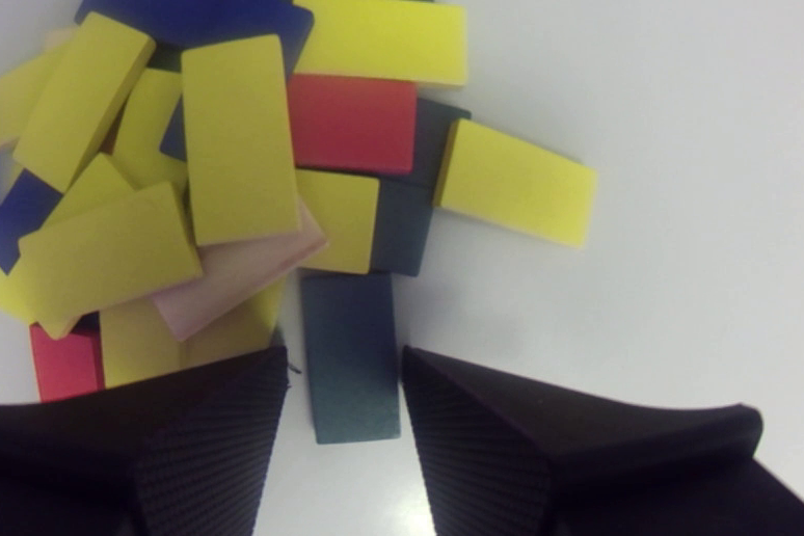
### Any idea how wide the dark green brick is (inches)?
0.9

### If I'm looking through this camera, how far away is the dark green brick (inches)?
4.4

